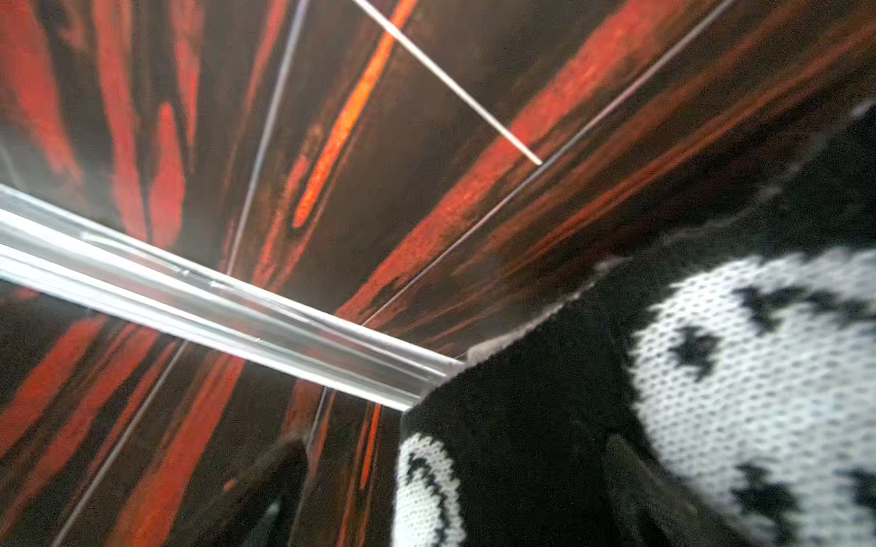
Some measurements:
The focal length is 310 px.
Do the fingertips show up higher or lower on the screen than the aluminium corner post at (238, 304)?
The fingertips are lower in the 2D image.
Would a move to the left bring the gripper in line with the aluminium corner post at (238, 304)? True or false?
true
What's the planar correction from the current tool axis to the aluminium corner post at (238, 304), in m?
Aligning the claw with the aluminium corner post at (238, 304) in the gripper frame takes 0.161 m left and 0.039 m down.
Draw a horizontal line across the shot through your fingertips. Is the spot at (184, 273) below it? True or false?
False.
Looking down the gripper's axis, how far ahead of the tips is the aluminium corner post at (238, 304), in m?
The remaining forward travel before the fingers are even with the aluminium corner post at (238, 304) is 0.141 m.
